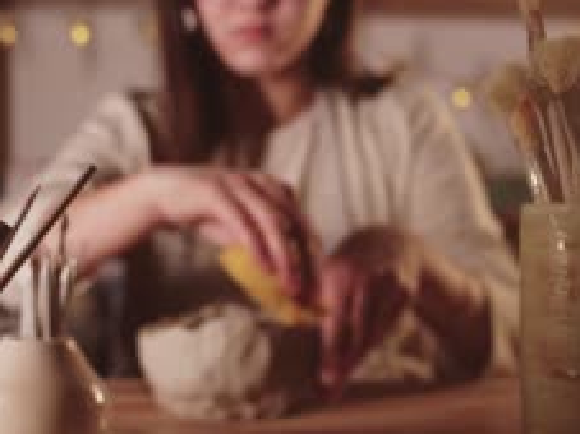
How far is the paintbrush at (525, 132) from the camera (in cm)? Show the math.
Opposite edges: (500, 65), (553, 203)
Real size across the view ≈ 7.0 cm
Size in the image = √((553 − 500)² + (203 − 65)²) = 148 px
Focal length ≈ 1210 px
Depth = focal length × real size ÷ size in the image = 1210 × 7.0 ÷ 148 = 57.2 cm
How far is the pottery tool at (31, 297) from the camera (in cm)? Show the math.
Opposite edges: (30, 258), (29, 338)
Real size across the view ≈ 4.9 cm
Size in the image = √((30 − 29)² + (338 − 258)²) = 80 px
Depth = focal length × real size ÷ size in the image = 1210 × 4.9 ÷ 80 = 74.1 cm
